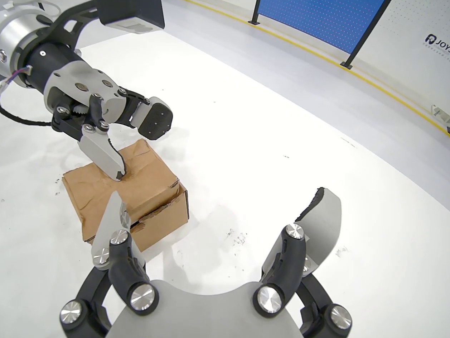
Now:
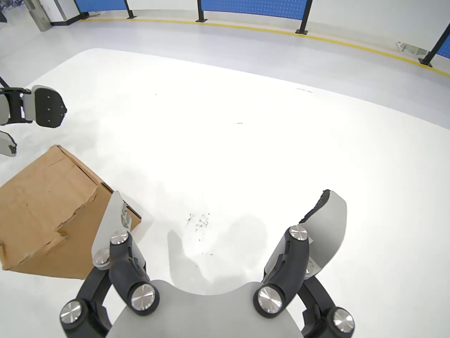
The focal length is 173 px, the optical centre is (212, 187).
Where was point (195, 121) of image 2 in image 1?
[247, 141]
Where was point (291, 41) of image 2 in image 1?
[334, 72]
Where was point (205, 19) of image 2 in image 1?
[257, 22]
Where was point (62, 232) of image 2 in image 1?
[146, 225]
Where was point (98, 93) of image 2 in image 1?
[160, 81]
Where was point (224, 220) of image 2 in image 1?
[258, 243]
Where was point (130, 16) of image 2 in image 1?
out of view
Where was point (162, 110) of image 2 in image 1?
[219, 119]
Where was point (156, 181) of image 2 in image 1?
[205, 188]
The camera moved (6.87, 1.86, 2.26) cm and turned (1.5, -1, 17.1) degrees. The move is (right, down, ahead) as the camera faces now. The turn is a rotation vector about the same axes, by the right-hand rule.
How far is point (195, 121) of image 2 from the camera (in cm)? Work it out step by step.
Match in image 1: (247, 141)
Lens distortion: small
With the camera's turn undone = (247, 141) rotated by (-1.5, 1, -17.1) degrees = (235, 137)
Parallax in x = 235 − 195 = 40 px
Pixels from centre = 235 − 212 = 23 px
Depth = (focal length × move right − pixels from centre × move ahead) ÷ parallax = (173 × 6.87 − 23 × 2.26) ÷ 40 = (1188.51 − 51.98) ÷ 40 = 1136.53 ÷ 40 = 28.4 cm
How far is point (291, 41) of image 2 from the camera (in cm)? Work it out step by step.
Match in image 1: (334, 72)
Lens distortion: too large to triangulate
Estimated depth ≈ 173.0 cm
